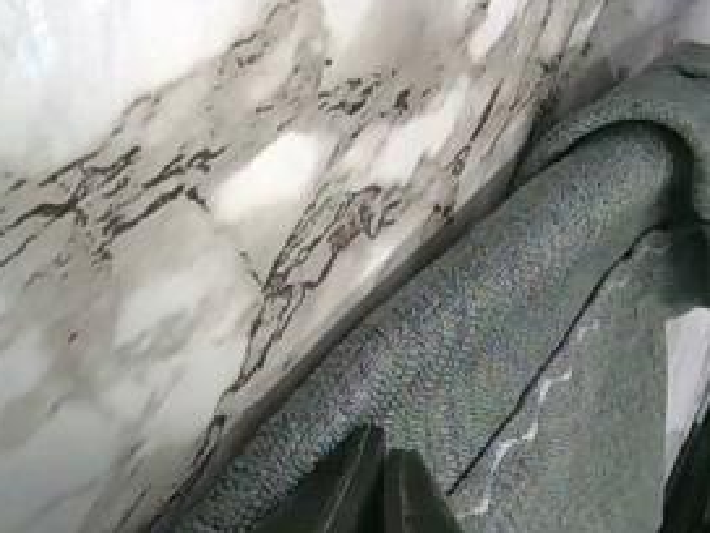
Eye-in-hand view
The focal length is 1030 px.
Please compute the straight-line distance between the spot at column 515, row 461 and the spot at column 411, row 489. Use inches. Roughly is fine. Answer in JSON.
=> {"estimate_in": 3}
What is the distance between the spot at column 439, row 199 and the spot at column 306, row 440, measured point to point (inches)? Roughly is fine. Answer in JSON.
=> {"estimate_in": 2}
What's nearer the camera in this picture, the spot at column 411, row 489 or the spot at column 439, row 199? Answer in JSON.
=> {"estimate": "spot at column 411, row 489"}
Out of the spot at column 481, row 471 and the spot at column 332, row 205, which is closer in? Answer in JSON.
=> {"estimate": "spot at column 332, row 205"}
With the spot at column 306, row 440 as zero, what's the depth of the spot at column 515, row 461 (inches)? Roughly is fine. Answer in JSON.
=> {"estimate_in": 3}
How far away does the spot at column 398, row 411 sit from the point where this was shot (inches)? Roughly is fine. Answer in JSON.
=> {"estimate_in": 6}
Using depth, how far is the spot at column 481, row 471 from the spot at column 332, row 205 (inches)? Roughly is fine. Answer in JSON.
=> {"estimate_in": 3}
